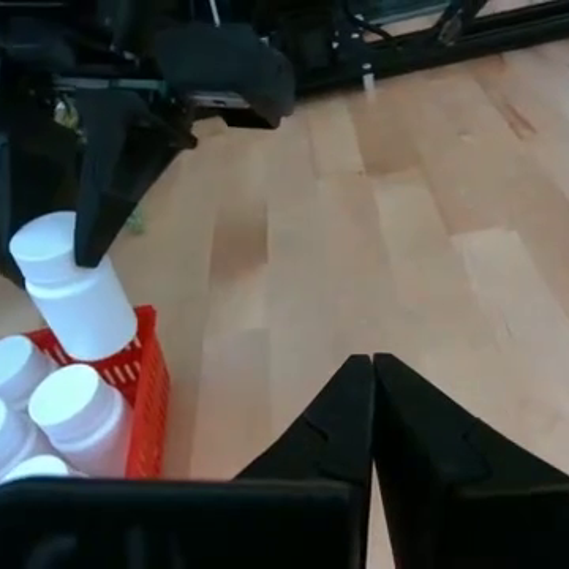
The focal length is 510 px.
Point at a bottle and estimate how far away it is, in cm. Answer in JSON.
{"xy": [76, 293], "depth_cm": 23.6}
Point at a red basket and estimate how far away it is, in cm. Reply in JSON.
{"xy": [147, 378], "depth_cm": 27.6}
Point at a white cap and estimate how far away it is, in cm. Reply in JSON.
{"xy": [10, 365], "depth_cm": 27.3}
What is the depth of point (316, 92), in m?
0.604
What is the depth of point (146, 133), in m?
0.228
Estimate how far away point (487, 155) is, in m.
0.452
